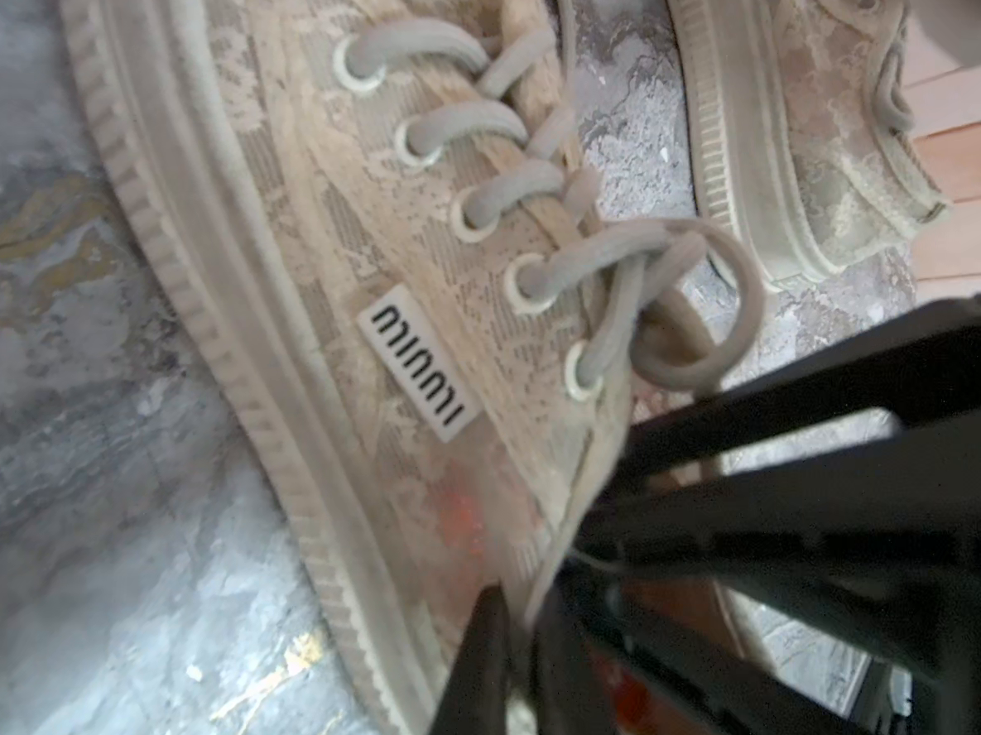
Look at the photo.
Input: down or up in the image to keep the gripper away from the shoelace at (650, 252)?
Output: down
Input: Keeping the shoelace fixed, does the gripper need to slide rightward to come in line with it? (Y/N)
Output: Y
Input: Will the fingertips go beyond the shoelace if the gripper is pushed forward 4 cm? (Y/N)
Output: Y
